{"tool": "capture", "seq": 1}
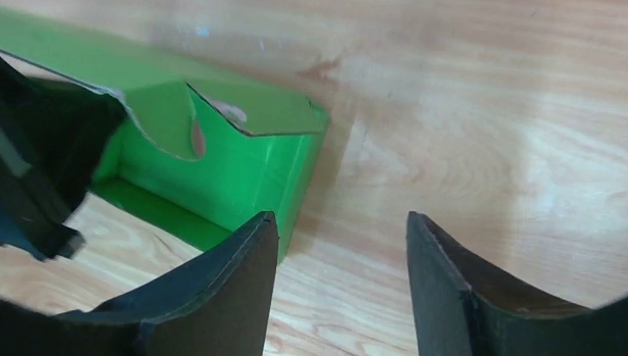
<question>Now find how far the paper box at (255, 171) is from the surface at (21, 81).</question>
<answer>10.5 cm.</answer>
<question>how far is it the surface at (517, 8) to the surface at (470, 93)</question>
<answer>4.0 cm.</answer>
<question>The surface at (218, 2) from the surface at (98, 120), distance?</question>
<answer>8.7 cm.</answer>
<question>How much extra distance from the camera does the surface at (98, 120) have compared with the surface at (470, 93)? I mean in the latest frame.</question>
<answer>3.7 cm.</answer>
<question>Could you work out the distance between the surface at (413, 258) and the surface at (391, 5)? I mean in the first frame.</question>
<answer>12.6 cm.</answer>
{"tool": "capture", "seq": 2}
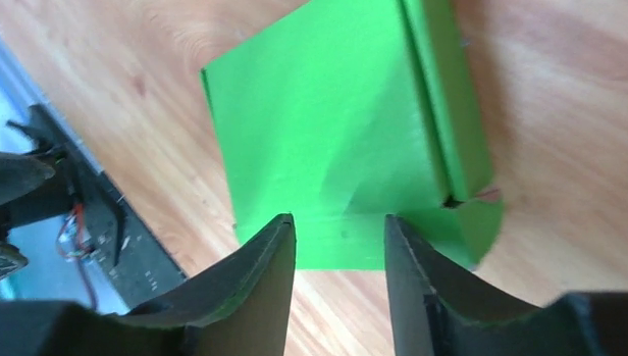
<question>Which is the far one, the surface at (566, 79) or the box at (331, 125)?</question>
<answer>The box at (331, 125).</answer>
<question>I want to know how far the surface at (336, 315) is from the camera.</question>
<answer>23.4 cm.</answer>
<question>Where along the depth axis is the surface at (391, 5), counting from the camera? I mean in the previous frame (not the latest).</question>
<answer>19.9 cm.</answer>
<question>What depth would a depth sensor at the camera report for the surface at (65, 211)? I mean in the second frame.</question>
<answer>43.6 cm.</answer>
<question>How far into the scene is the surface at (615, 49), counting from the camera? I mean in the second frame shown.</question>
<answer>11.8 cm.</answer>
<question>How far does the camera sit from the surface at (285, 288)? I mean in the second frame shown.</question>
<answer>12.0 cm.</answer>
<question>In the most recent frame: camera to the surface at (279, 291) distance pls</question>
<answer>11.2 cm.</answer>
